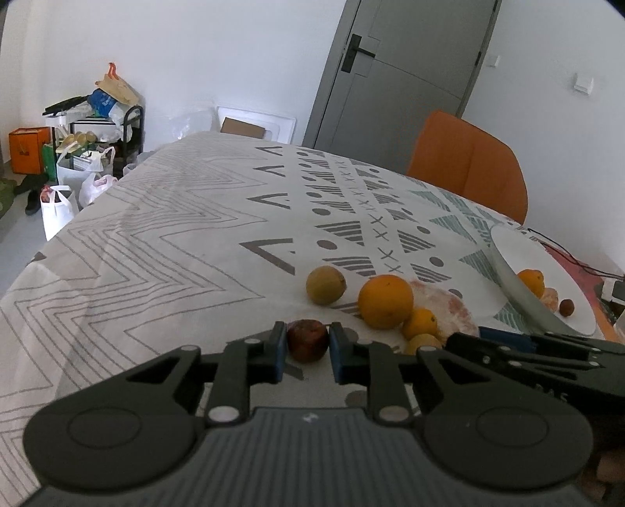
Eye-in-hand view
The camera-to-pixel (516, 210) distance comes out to 0.743 m.
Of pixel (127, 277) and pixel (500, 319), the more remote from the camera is pixel (500, 319).
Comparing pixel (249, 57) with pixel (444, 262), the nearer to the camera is pixel (444, 262).
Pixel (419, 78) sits 1.354 m from the camera.
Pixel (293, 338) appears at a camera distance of 0.138 m.
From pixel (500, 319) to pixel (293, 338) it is 0.224 m.
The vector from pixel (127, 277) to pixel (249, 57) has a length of 1.579 m.
